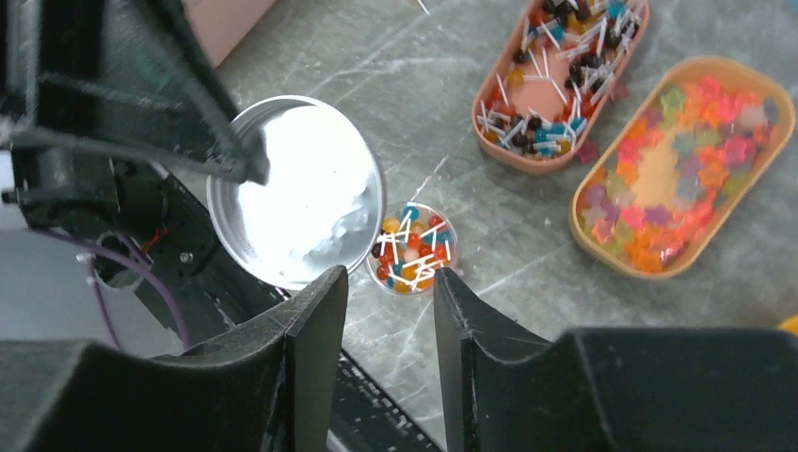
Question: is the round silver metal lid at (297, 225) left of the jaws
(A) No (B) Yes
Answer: B

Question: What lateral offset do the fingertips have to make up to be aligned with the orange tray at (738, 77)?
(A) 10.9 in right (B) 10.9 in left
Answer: A

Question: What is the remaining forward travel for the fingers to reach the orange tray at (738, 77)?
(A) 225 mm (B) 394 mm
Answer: A

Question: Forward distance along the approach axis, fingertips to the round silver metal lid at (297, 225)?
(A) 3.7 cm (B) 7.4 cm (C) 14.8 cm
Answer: A

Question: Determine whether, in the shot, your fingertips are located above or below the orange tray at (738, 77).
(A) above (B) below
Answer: B

